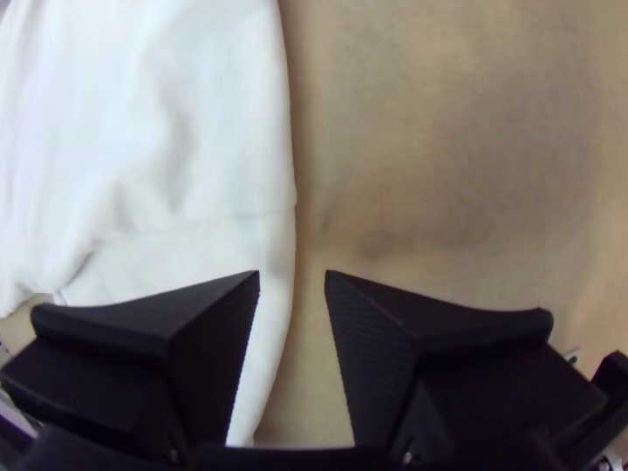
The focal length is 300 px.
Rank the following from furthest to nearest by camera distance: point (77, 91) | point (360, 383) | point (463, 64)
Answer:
point (77, 91)
point (463, 64)
point (360, 383)

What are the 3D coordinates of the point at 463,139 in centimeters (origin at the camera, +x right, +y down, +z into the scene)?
(6.2, -3.7, 10.8)

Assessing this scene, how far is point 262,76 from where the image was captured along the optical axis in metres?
0.110

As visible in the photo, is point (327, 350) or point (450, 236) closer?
point (450, 236)

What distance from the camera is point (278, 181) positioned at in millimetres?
124

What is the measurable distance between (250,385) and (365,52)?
17.9cm

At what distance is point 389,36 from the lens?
0.324 feet

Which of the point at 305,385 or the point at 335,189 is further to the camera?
the point at 305,385

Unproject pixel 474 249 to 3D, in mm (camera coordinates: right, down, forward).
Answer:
(72, 8, 121)

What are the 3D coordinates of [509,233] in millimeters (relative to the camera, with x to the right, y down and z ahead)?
(90, 2, 116)

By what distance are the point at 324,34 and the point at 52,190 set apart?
0.199m

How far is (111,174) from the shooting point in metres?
0.135

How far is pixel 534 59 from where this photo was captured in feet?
0.295

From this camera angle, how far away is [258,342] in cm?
14.6

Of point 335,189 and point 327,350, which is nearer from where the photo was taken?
point 335,189

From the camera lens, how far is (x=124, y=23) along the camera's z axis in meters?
0.108

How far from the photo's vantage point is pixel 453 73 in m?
0.100

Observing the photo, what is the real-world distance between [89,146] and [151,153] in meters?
0.052

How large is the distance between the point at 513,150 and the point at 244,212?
123 mm

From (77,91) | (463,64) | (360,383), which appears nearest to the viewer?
(360,383)

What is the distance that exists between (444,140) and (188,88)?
0.114 meters

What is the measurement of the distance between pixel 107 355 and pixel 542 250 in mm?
166

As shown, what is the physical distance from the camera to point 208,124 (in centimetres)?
12.0
